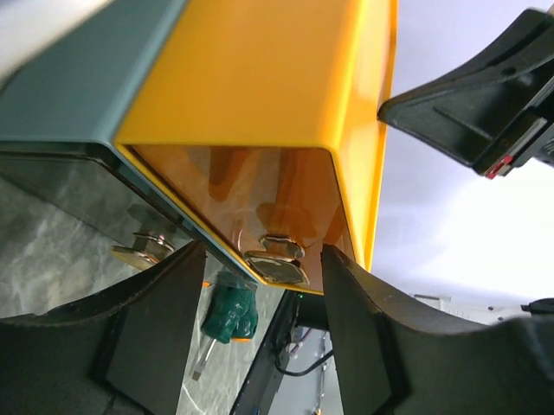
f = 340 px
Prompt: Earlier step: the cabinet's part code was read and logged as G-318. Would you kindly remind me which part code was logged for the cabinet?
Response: G-318

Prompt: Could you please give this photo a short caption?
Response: Gripper facing a metal knob

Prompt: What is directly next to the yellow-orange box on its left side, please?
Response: A blue-grey box is directly to its left.

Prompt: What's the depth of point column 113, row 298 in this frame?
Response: 8.3 centimeters

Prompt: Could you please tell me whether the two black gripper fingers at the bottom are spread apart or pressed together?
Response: The two gripper fingers are spread apart.

